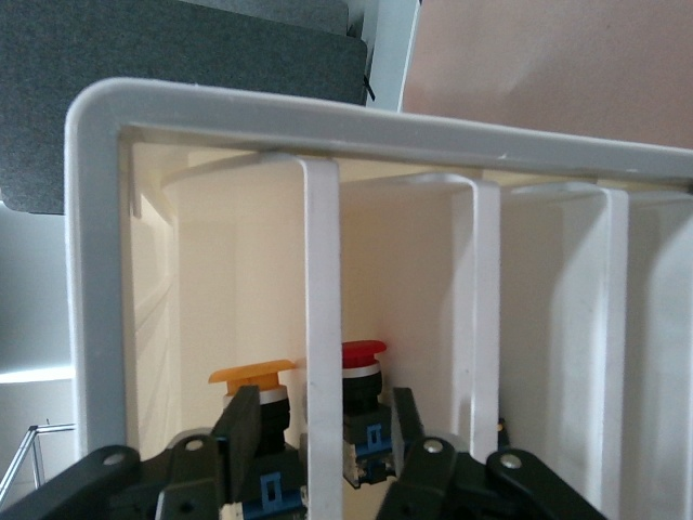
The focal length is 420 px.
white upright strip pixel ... [324, 272]
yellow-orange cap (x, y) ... [251, 375]
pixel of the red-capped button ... [364, 352]
